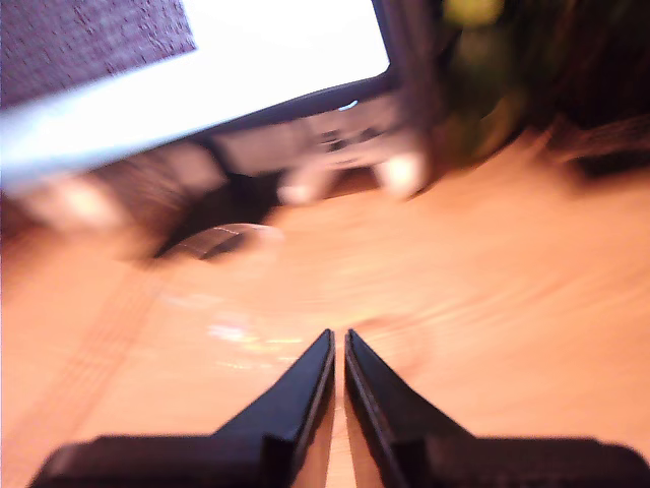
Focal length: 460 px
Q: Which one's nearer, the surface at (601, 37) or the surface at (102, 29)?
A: surface at (601, 37)
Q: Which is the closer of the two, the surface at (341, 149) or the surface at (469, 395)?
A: surface at (469, 395)
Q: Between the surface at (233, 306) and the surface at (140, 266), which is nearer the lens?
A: surface at (233, 306)
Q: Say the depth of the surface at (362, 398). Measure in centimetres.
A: 9.5
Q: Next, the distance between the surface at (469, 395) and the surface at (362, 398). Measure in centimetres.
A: 18.2
